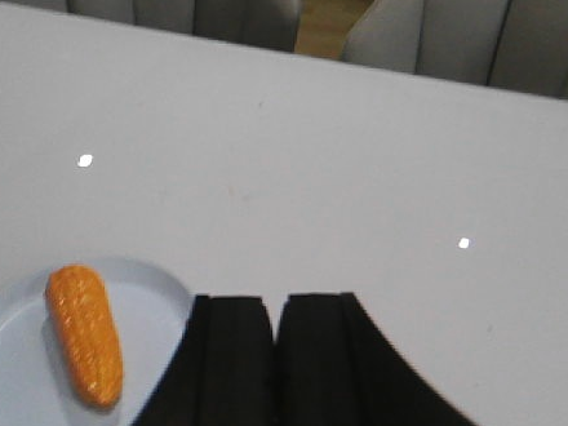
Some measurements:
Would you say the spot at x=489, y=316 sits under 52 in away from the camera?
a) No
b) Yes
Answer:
b)
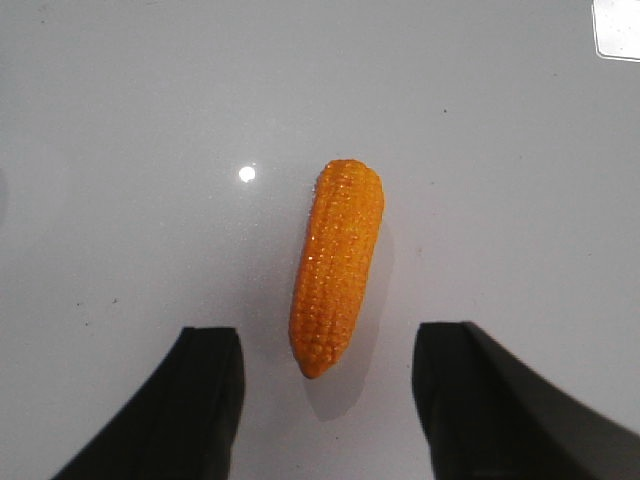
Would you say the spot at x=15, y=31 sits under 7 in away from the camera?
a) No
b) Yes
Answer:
a)
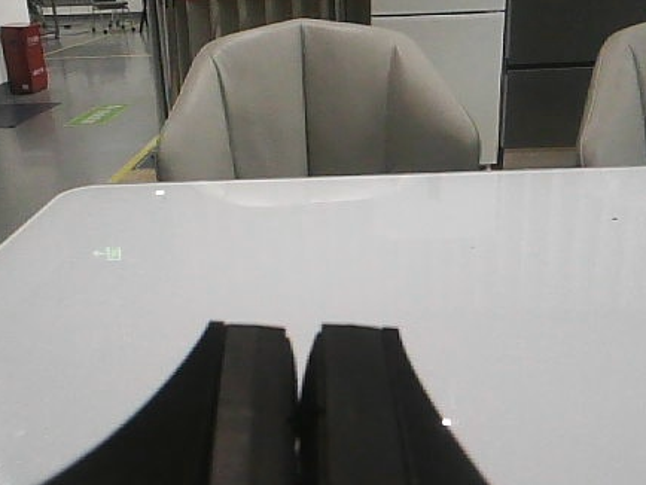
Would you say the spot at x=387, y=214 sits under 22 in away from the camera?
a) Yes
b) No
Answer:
b)
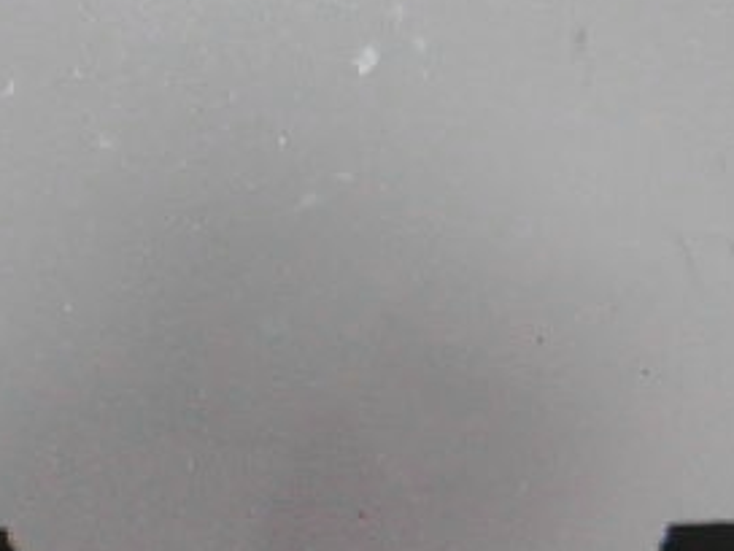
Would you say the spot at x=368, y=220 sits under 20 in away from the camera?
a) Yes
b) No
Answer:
a)
